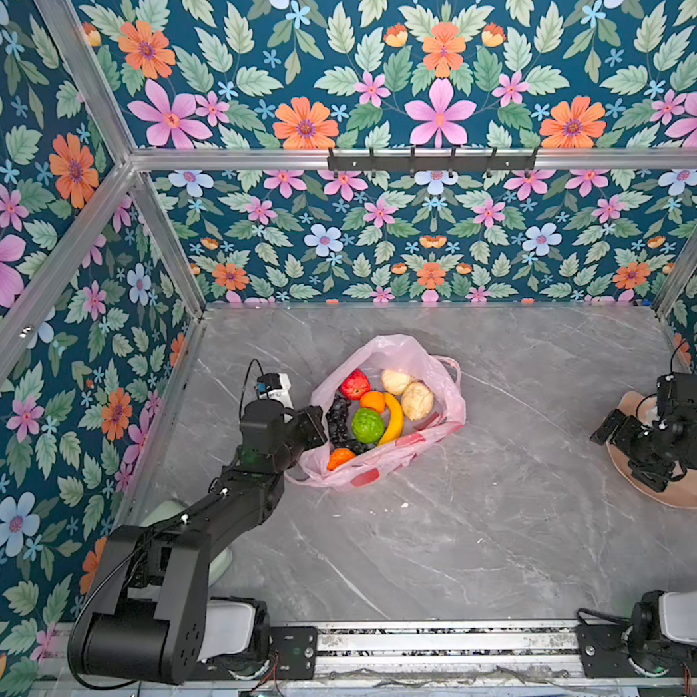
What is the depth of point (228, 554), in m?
0.830
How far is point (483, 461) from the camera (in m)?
0.971
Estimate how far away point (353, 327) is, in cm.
119.0
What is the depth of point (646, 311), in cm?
123.7
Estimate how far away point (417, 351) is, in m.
0.958
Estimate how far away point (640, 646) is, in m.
0.688
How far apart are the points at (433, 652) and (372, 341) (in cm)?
54.5
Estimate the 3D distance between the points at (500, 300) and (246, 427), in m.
0.781
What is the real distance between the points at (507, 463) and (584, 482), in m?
0.150
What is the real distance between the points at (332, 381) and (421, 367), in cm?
17.4
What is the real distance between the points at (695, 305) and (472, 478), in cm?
68.7
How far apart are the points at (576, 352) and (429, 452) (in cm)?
44.2
